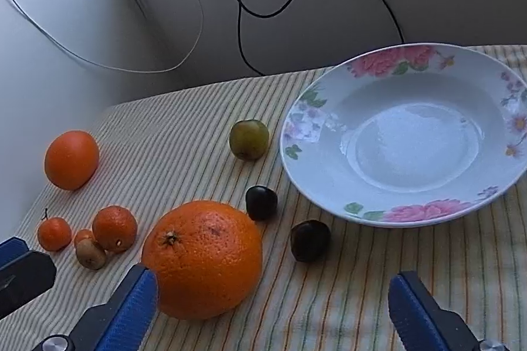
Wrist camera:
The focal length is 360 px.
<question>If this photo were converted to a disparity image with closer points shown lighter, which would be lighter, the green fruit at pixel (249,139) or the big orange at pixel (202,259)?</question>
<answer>The big orange.</answer>
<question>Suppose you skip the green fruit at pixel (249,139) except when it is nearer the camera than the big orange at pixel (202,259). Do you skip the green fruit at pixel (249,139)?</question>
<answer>Yes.</answer>
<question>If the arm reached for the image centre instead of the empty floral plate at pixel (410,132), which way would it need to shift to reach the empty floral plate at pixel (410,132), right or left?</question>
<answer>Right.</answer>
